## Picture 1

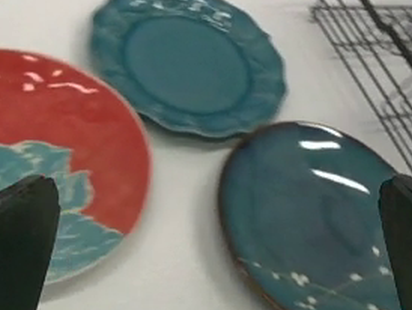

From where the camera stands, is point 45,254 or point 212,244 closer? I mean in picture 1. Going with point 45,254.
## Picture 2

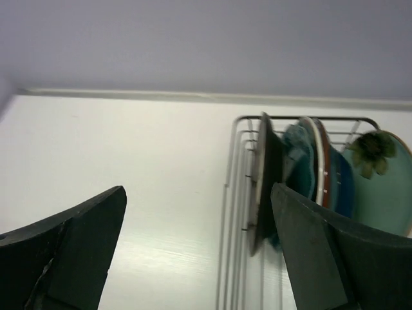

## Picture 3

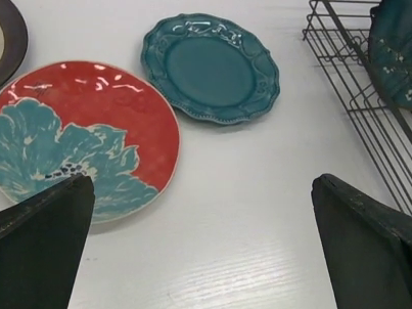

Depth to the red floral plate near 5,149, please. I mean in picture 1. About 47.0 centimetres from the camera.
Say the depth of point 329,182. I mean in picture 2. It's roughly 29.7 centimetres from the lens.
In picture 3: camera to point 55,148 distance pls Looks like 44.8 centimetres.
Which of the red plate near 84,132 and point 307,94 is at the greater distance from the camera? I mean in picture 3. point 307,94
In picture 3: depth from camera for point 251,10 Its depth is about 68.3 centimetres.
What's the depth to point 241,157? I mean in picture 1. It's 52.3 centimetres away.
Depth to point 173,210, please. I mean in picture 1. Looks like 49.8 centimetres.
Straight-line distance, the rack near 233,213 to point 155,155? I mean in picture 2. Approximately 22.7 centimetres.
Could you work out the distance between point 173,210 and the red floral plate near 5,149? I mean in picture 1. 14.2 centimetres
